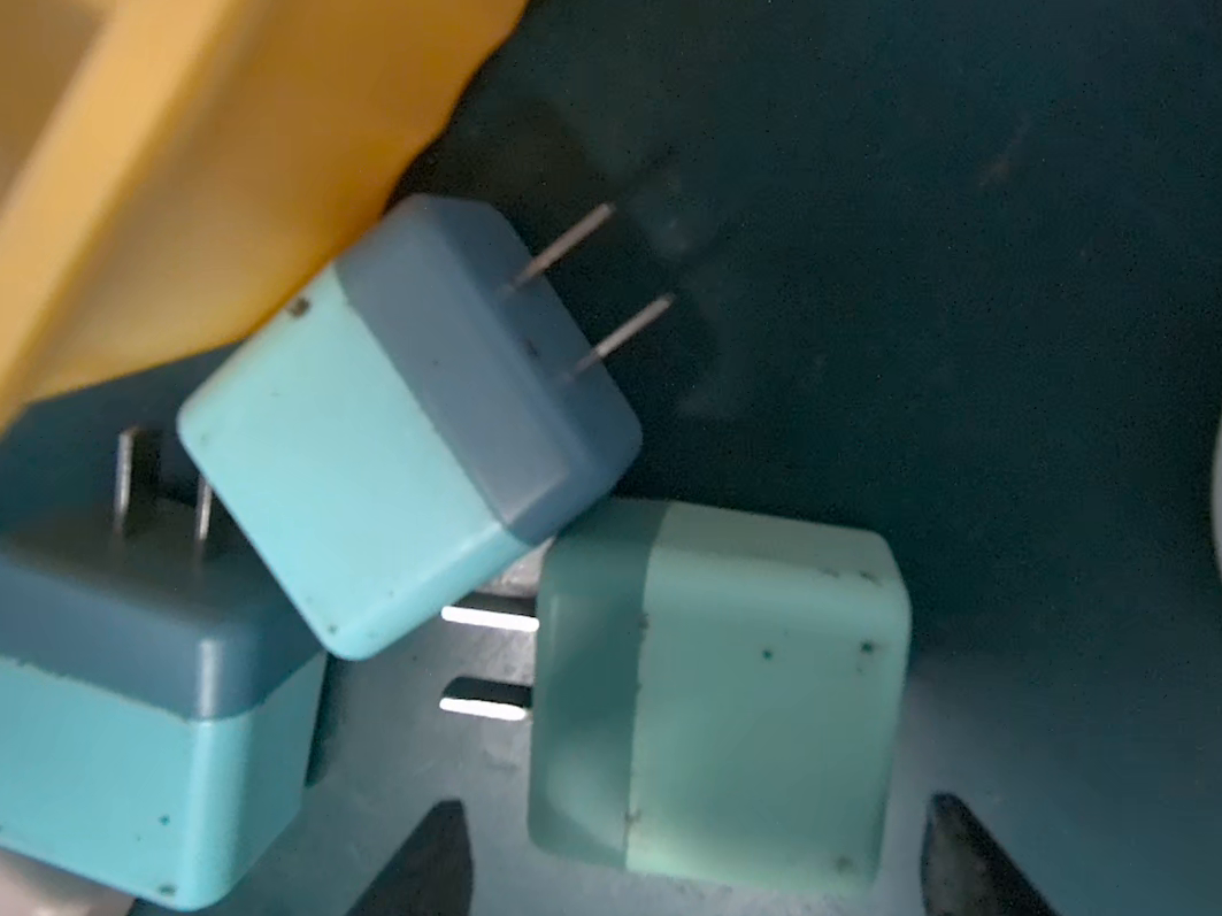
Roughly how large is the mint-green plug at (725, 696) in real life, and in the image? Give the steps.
Actual span ≈ 4.5 cm
Edge pixels: (533, 670), (899, 721)
Span in pixels = √((899 - 533)² + (721 - 670)²) = 370 px
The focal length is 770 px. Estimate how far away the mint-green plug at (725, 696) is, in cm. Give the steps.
Depth = focal length · actual span / span in pixels = 770 · 4.5 / 370 = 9.4 cm
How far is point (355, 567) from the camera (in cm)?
9.6
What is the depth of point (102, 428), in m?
0.128
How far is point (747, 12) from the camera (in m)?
0.105
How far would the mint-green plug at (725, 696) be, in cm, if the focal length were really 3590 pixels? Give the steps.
Depth = focal length · actual span / span in pixels = 3590 · 4.5 / 370 = 43.7 cm
